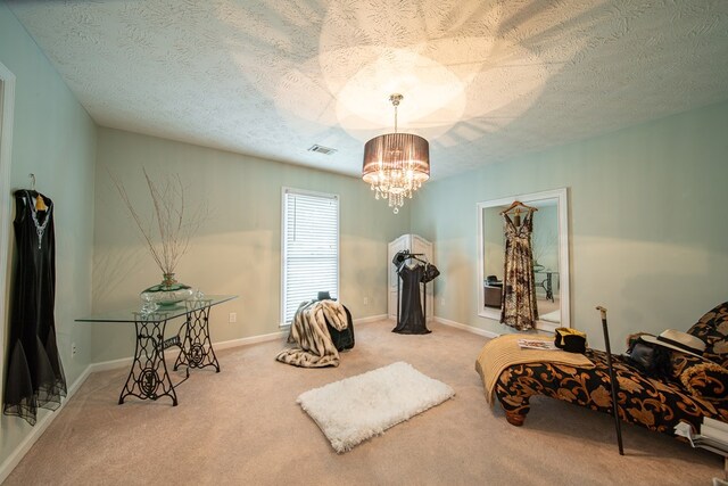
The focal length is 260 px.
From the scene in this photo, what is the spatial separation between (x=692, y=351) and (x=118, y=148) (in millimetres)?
5391

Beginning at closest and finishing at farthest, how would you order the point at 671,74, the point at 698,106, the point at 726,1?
the point at 726,1 < the point at 671,74 < the point at 698,106

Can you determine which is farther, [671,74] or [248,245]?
[248,245]

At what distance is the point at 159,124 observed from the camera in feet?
9.04

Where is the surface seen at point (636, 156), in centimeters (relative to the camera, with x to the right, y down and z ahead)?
(284, -90, 271)

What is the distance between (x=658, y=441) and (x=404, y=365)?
73.8 inches

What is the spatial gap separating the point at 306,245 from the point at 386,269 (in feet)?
5.33

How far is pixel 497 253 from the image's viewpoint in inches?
155

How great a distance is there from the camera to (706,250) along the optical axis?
7.64 ft

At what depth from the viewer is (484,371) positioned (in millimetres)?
2277

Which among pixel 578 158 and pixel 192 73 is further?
pixel 578 158

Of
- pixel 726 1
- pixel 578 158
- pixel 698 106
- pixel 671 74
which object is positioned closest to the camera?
pixel 726 1

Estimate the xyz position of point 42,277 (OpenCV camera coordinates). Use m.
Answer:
(-2.08, 0.22, 1.69)

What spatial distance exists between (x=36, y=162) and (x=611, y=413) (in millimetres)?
4184

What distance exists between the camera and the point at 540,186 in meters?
3.43

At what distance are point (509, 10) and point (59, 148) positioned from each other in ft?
10.8

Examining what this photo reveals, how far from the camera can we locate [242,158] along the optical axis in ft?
11.8

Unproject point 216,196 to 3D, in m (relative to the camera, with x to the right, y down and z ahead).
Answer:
(-1.93, -0.61, 3.41)

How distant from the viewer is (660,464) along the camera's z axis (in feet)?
5.07

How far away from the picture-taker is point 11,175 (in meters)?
1.52

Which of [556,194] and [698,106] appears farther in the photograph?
[556,194]

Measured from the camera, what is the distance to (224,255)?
344cm

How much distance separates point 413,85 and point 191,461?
2979 millimetres
